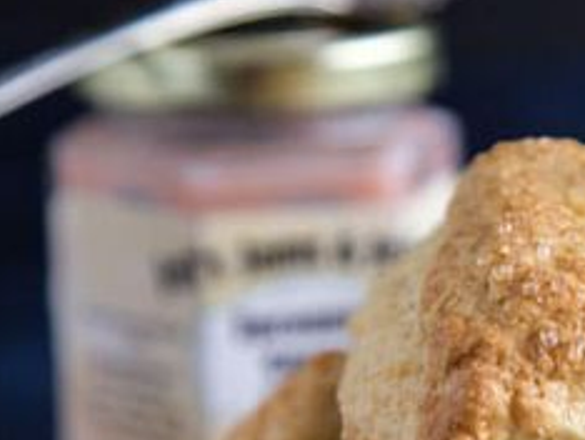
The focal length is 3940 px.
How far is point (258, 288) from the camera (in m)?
0.639
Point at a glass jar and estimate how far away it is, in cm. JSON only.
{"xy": [223, 246], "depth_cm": 63.6}
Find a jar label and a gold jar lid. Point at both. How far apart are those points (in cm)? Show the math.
Jar label: pixel (196, 321), depth ~ 63.9 cm
Gold jar lid: pixel (276, 71), depth ~ 63.7 cm
Difference across the image ~ 4.2 cm
Depth difference = 63.9 - 63.7 = 0.2 cm
Straight-line distance = sqrt(difference across the image**2 + depth difference**2) = sqrt(4.2**2 + 0.2**2) = 4.2 cm
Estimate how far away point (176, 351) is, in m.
0.643
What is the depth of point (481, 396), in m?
0.487
